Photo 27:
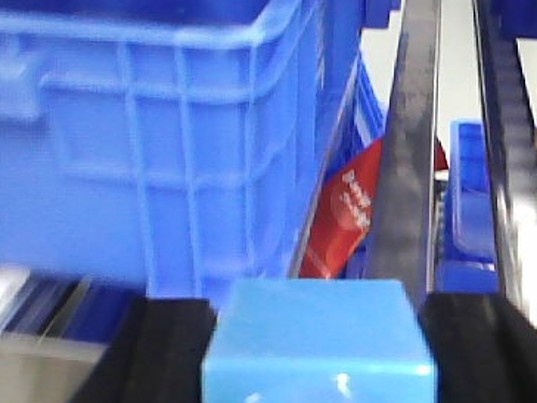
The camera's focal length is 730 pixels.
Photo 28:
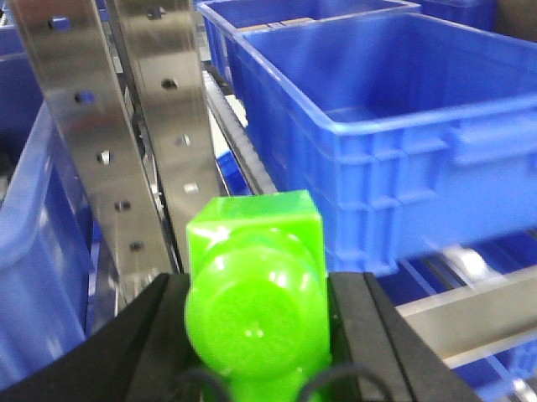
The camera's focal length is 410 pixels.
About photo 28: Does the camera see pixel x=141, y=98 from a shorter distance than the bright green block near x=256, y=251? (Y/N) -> N.
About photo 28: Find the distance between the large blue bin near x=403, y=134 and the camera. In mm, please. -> 346
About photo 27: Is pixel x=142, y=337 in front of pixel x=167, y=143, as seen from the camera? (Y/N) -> Y.
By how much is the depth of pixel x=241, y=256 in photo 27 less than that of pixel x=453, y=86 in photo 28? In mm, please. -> 224
